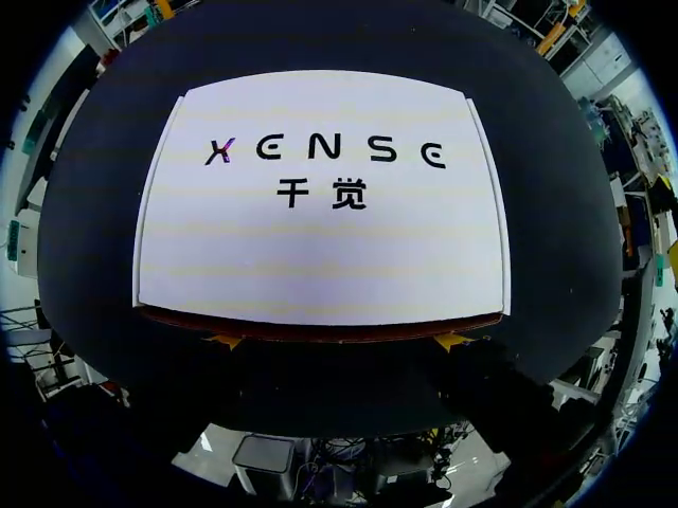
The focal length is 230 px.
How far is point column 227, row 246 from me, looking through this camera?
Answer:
~8.2 cm
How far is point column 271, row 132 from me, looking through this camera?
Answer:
~9.2 cm
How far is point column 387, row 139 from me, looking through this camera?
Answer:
~9.2 cm
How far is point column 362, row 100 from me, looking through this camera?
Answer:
~9.6 cm
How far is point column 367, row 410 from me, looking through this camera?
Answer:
~11.6 cm
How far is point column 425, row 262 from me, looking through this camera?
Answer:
~8.3 cm
